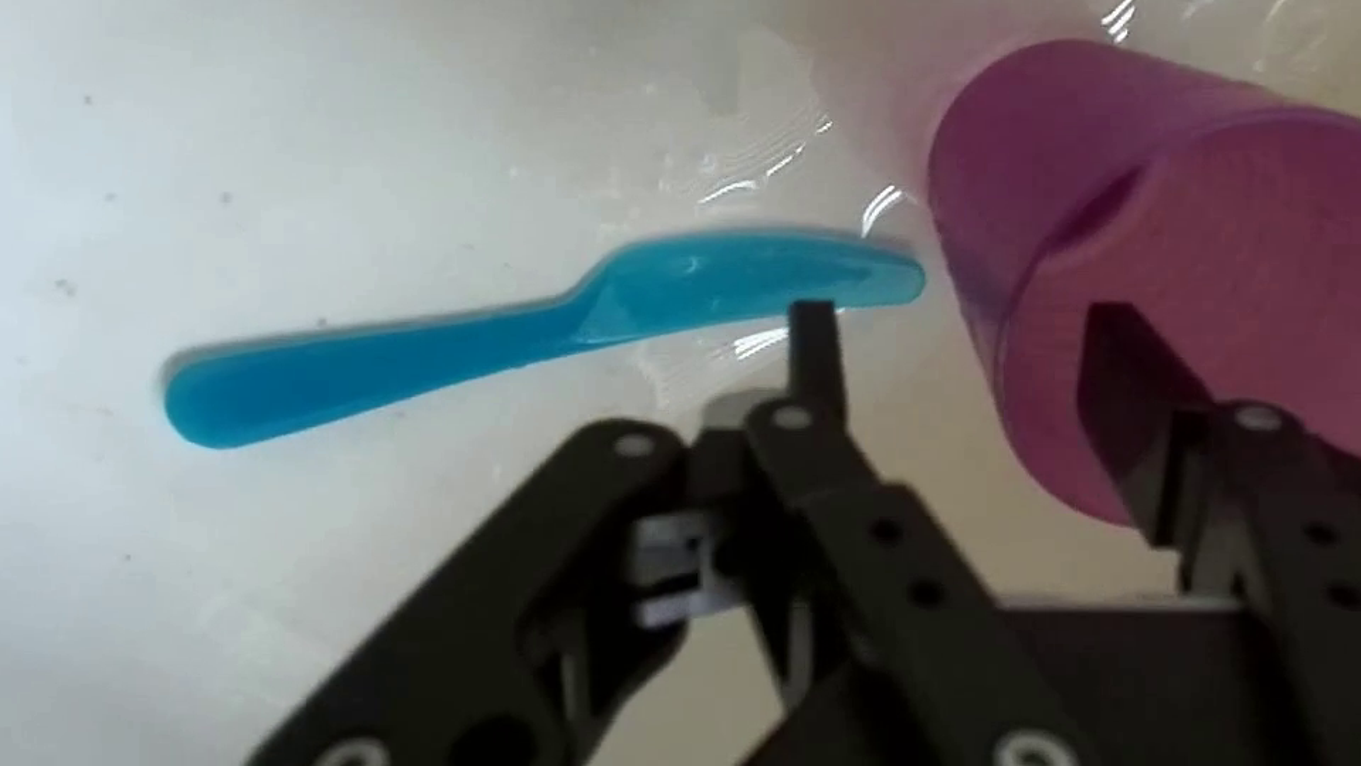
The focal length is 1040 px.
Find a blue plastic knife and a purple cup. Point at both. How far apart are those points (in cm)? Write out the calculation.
Blue plastic knife: at (533, 326), depth ≈ 23.9 cm
Purple cup: at (1202, 227), depth ≈ 22.3 cm
Difference in the image plane ≈ 14.9 cm
Depth difference = 23.9 - 22.3 = 1.6 cm
Total distance = sqrt(difference in the image plane^2 + depth difference^2) = sqrt(14.9^2 + 1.6^2) = 15.0 cm
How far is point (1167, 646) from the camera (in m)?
0.09
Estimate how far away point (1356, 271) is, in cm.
18.9
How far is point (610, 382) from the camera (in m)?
0.25
